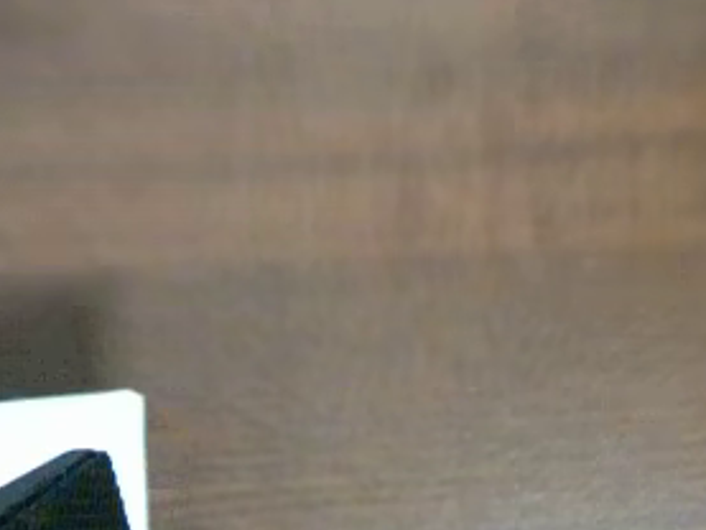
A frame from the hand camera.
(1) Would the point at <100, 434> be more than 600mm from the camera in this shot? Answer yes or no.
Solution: no
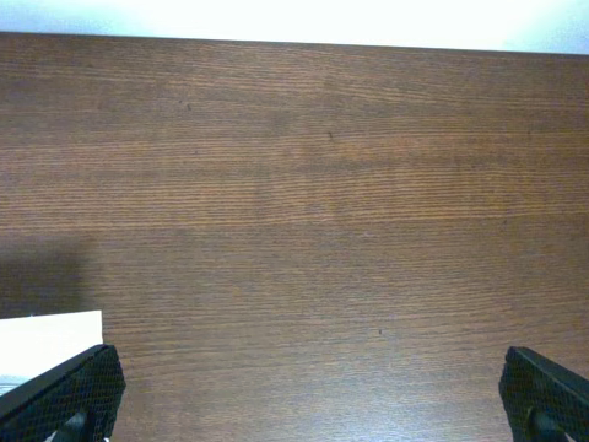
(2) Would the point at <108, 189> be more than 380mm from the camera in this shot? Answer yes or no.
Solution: no
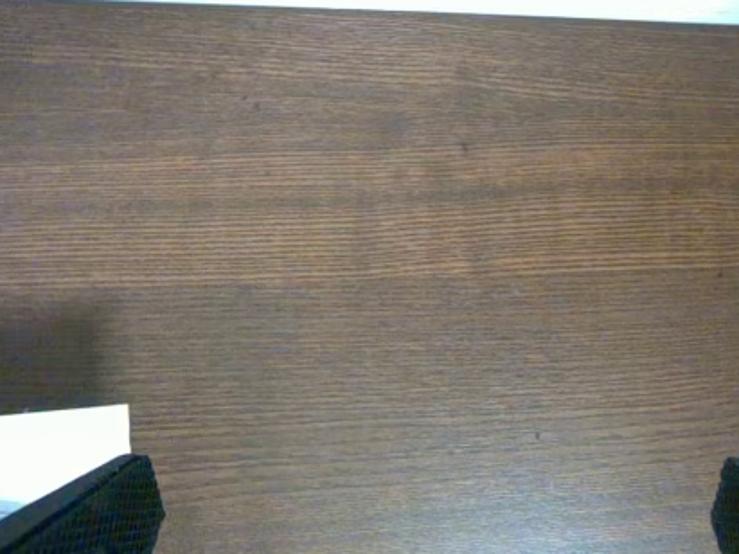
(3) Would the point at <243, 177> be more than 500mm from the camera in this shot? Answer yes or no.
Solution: no
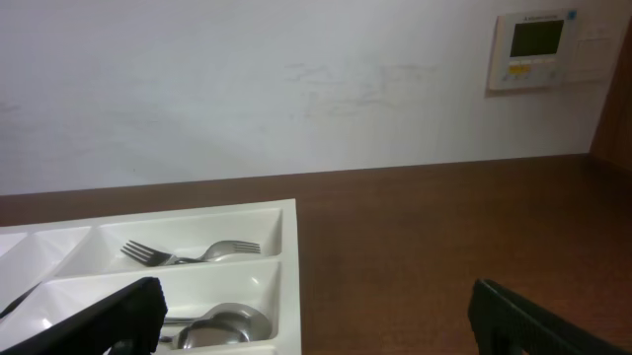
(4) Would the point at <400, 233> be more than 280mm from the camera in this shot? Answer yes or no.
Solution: yes
